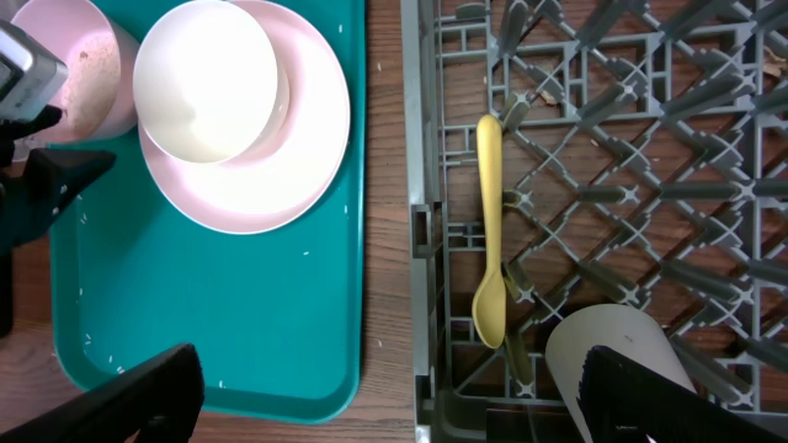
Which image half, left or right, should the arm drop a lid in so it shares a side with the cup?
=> right
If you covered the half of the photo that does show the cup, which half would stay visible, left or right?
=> left
